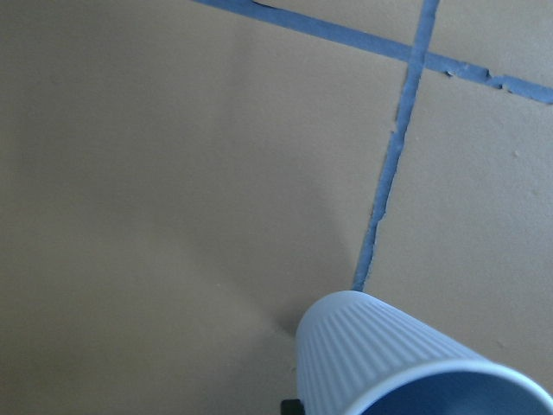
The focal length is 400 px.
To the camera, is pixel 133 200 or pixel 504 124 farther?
pixel 504 124

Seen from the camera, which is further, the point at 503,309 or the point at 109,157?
the point at 503,309

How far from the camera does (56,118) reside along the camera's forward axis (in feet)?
0.73

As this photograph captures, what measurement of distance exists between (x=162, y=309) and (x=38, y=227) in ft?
0.27

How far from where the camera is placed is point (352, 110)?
9.52 inches

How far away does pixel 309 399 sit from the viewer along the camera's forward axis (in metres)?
0.17

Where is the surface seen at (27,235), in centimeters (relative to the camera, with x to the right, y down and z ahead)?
(-14.0, 1.4, 22.5)

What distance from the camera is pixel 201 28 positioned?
0.746ft

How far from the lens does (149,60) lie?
8.88 inches

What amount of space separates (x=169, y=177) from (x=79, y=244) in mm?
64

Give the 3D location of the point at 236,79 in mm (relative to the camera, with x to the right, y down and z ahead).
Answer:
(-23, -75, 232)

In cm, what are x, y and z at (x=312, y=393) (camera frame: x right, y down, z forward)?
(1.5, 7.9, 17.3)

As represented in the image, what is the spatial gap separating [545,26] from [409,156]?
12.1cm

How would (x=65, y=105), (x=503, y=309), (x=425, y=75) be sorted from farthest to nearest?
(x=503, y=309) → (x=425, y=75) → (x=65, y=105)

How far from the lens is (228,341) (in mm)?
245

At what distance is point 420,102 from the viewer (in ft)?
0.81

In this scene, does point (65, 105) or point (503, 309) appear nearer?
point (65, 105)

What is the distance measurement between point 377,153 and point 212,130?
10.0 cm

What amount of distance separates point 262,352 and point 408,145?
0.16 m

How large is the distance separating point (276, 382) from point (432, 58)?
222 millimetres

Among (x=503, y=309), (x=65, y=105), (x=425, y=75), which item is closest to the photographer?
(x=65, y=105)

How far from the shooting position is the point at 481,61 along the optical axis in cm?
24.9

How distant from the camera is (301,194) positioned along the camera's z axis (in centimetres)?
24.2
